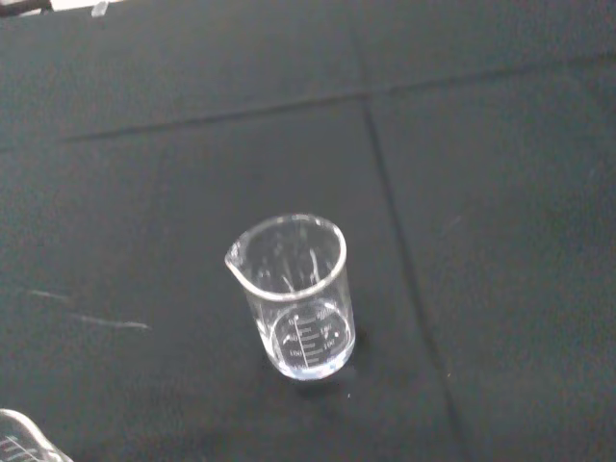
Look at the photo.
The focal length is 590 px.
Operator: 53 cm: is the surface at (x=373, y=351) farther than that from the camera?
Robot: no
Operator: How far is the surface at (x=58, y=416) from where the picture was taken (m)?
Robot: ~0.403 m
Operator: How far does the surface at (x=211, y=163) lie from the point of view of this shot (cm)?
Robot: ~57.2 cm
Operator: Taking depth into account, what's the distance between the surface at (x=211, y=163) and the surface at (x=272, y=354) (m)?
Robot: ~0.244 m
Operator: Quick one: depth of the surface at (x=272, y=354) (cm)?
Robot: ~39.2 cm
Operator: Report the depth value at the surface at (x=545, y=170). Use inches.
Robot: ~19.9 in
